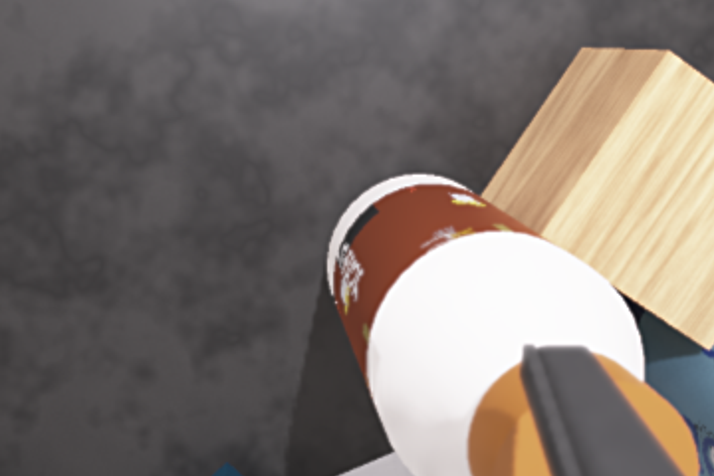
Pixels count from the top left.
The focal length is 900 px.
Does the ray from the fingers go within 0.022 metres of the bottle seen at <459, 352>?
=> no
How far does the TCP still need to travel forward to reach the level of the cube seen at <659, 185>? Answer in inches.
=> Close to 3.7 inches.
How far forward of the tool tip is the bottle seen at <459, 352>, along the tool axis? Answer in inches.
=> Approx. 1.3 inches.
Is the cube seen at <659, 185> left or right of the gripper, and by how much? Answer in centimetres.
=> Roughly 8.4 centimetres to the right.
